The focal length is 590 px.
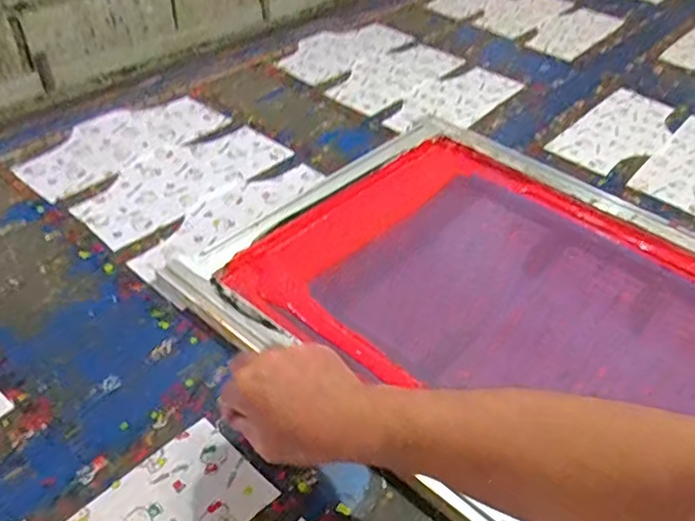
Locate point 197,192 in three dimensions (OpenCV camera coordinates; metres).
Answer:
(-0.216, -0.098, 0.876)

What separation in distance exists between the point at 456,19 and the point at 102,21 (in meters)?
0.967

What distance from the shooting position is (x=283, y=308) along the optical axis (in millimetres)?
710

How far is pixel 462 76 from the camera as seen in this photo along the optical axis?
1.224m

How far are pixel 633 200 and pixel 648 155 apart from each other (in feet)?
0.482

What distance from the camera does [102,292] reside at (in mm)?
728

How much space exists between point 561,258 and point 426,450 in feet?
1.476

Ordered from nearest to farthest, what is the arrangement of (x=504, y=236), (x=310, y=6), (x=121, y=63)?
(x=504, y=236), (x=121, y=63), (x=310, y=6)

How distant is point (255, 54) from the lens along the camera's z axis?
4.183 ft

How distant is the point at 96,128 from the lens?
3.324 feet

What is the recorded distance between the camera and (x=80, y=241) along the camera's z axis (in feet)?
2.616

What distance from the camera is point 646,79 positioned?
3.997 ft

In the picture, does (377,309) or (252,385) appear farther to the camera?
(377,309)

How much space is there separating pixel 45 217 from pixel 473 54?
909 millimetres

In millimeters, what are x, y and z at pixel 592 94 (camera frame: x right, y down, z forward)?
(496, -337, 1179)

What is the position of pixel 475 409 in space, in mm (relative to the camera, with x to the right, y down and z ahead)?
(89, 103, 409)

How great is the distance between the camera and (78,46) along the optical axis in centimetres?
165.7

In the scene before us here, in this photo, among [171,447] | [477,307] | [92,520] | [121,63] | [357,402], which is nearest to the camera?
[357,402]

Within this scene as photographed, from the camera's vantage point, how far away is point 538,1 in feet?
5.327

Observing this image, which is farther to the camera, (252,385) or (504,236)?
(504,236)

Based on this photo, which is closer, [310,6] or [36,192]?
[36,192]

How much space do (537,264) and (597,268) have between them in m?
0.082

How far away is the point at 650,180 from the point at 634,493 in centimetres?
73.9
